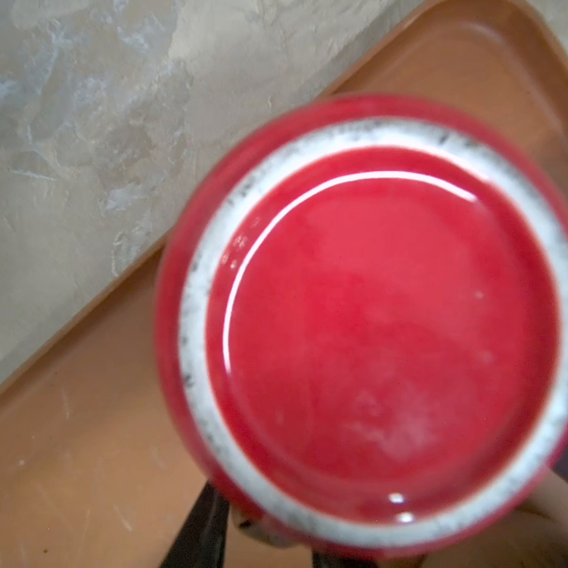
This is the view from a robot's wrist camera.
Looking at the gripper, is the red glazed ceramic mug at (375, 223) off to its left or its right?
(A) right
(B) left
A
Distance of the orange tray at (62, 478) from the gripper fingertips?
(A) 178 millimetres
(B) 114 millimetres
B
